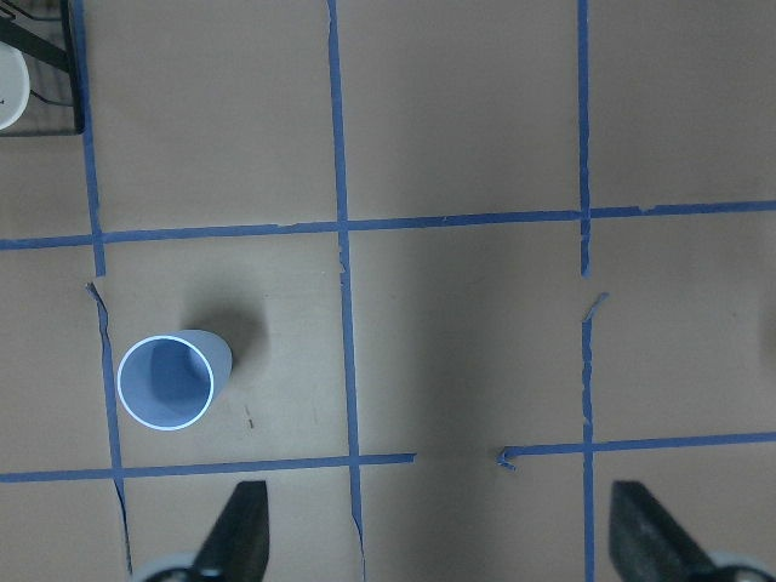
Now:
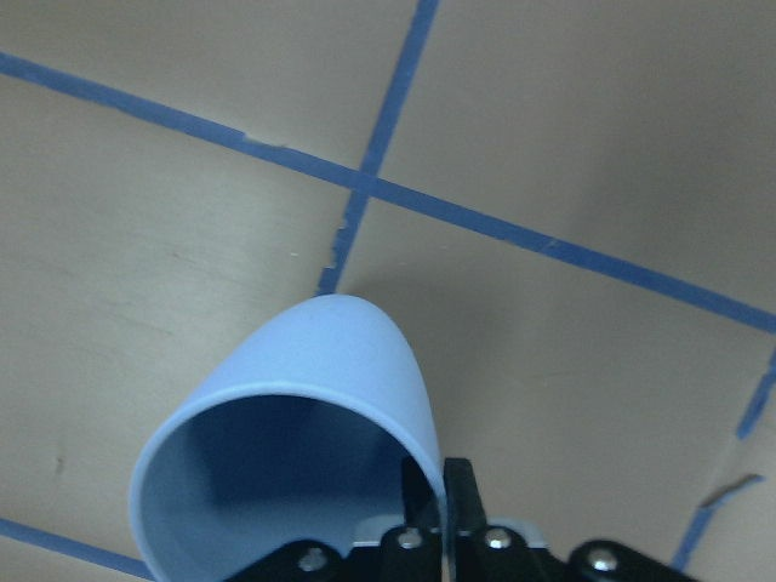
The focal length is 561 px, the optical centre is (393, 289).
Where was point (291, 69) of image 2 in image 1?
[286, 185]
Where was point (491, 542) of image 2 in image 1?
on the gripper
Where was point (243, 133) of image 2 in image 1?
[276, 225]
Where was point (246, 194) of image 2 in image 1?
[289, 252]
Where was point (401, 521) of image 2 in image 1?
on the gripper
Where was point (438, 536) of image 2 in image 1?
on the gripper
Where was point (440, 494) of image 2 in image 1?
on the gripper
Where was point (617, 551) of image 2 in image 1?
on the gripper
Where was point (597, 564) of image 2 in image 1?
on the gripper
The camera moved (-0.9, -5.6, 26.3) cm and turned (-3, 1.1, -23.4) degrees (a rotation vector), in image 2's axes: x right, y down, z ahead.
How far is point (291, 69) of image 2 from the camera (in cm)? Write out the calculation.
Same point in image 1: (286, 185)
Lens distortion: small
With the camera's turn undone = (286, 185) rotated by (3, -1.1, 23.4) degrees = (331, 118)
Disparity in y = 118 - 69 = 49 px
Pixels from centre = 118 - 289 = -171 px
Depth = (focal length * move down - pixels from centre * move ahead) / disparity = (561 * (-5.6) - (-171) * 26.3) / 49 = (-3141.6 - (-4497.3)) / 49 = 1355.7 / 49 = 27.7 cm
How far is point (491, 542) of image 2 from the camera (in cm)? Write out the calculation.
Same point in image 1: it moves with the camera, so can't triangulate
Depth by eye ≈ 11.2 cm
